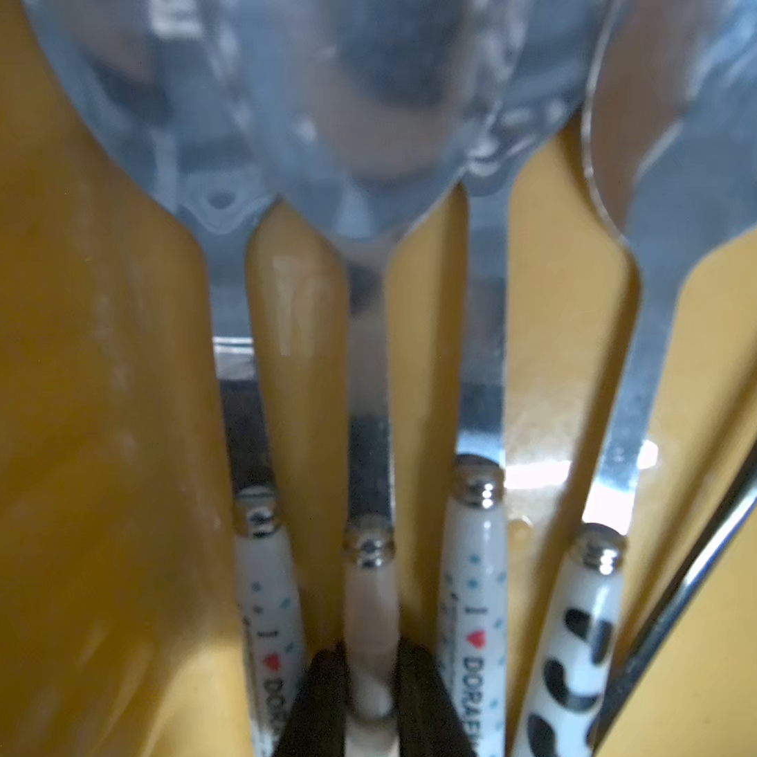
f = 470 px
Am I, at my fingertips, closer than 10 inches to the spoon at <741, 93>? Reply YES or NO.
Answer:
YES
